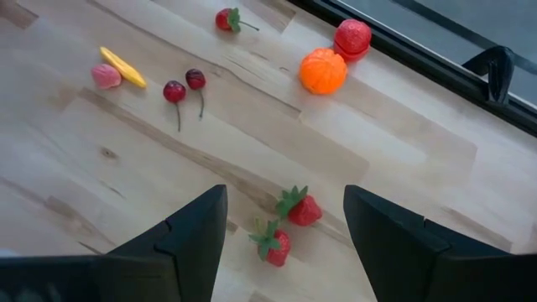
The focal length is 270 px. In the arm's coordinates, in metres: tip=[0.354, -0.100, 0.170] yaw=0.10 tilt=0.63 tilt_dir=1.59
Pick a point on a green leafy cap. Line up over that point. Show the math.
Green leafy cap: at (291, 197)
Where the gripper would land: (267, 212)
Error right in the image ≈ 0.023 m
Error up in the image ≈ 0.014 m
Image right, in the arm's axes = (cos(yaw), sin(yaw)) = (cos(0.10), sin(0.10)) = (0.995, 0.100)
Image up, in the arm's axes = (-sin(yaw), cos(yaw)) = (-0.100, 0.995)
Move = error right * image right + error up * image up = 0.023 * (0.995, 0.100) + 0.014 * (-0.100, 0.995) = (0.021, 0.016) m
New position = tip + move = (0.354, -0.100) + (0.021, 0.016) = (0.375, -0.084) m
Length of the move = sqrt(0.021^2 + 0.016^2) = 0.026 m
Lined up to begin with (within 0.02 m)? 0.026 >= 0.02, so no
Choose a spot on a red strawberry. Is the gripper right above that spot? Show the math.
Red strawberry: at (228, 21)
Where the gripper would land: (267, 212)
Error right in the image ≈ -0.048 m
Error up in the image ≈ 0.215 m
Image right, in the arm's axes = (cos(yaw), sin(yaw)) = (cos(0.10), sin(0.10)) = (0.995, 0.100)
Image up, in the arm's axes = (-sin(yaw), cos(yaw)) = (-0.100, 0.995)
Move = error right * image right + error up * image up = -0.048 * (0.995, 0.100) + 0.215 * (-0.100, 0.995) = (-0.069, 0.209) m
New position = tip + move = (0.354, -0.100) + (-0.069, 0.209) = (0.285, 0.109) m
Length of the move = sqrt((-0.069)^2 + 0.209^2) = 0.220 m
Lined up (within 0.02 m)? 0.220 >= 0.02, so no
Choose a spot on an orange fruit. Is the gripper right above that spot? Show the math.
Orange fruit: at (323, 66)
Where the gripper would land: (267, 212)
Error right in the image ≈ 0.057 m
Error up in the image ≈ 0.152 m
Image right, in the arm's axes = (cos(yaw), sin(yaw)) = (cos(0.10), sin(0.10)) = (0.995, 0.100)
Image up, in the arm's axes = (-sin(yaw), cos(yaw)) = (-0.100, 0.995)
Move = error right * image right + error up * image up = 0.057 * (0.995, 0.100) + 0.152 * (-0.100, 0.995) = (0.042, 0.157) m
New position = tip + move = (0.354, -0.100) + (0.042, 0.157) = (0.396, 0.057) m
Length of the move = sqrt(0.042^2 + 0.157^2) = 0.163 m
Lined up (within 0.02 m)? 0.163 >= 0.02, so no
